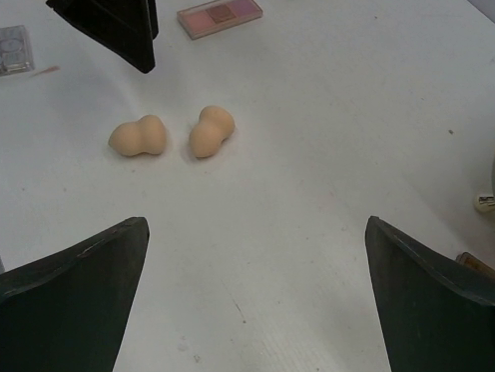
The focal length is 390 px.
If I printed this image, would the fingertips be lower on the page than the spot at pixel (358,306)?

No.

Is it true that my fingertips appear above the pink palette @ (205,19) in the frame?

No.

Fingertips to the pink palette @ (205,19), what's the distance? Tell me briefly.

43.3 cm in a straight line.

